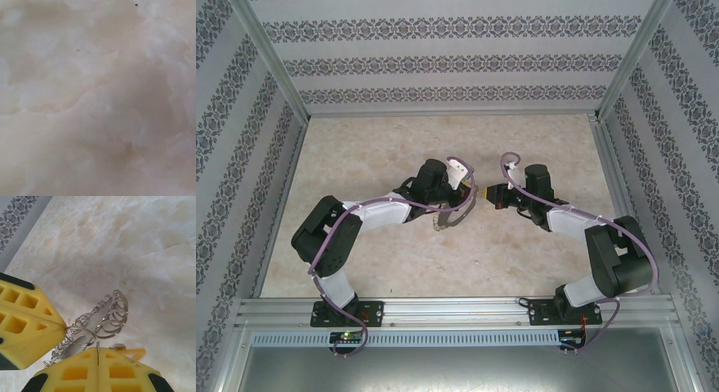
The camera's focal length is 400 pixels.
**I want the one farther from the camera, point (x=2, y=9) or point (x=175, y=126).**
I think point (x=2, y=9).

**I want the one farther from the camera, point (x=169, y=16) or point (x=122, y=93).**
I think point (x=169, y=16).

**I want the one farther from the camera, point (x=183, y=115) or point (x=51, y=176).**
I think point (x=183, y=115).

**Let me know the depth of point (x=24, y=86). Report lengths in centimeters.**
I'd say 26.6 centimetres.

**Straight-line distance, point (x=51, y=176) to point (x=122, y=93) (centimeters)?**
Approximately 7.6 centimetres.

**I want to know how far point (x=169, y=16) is from point (x=24, y=86). Report lengths in centimeters.**
Estimated: 13.3 centimetres.

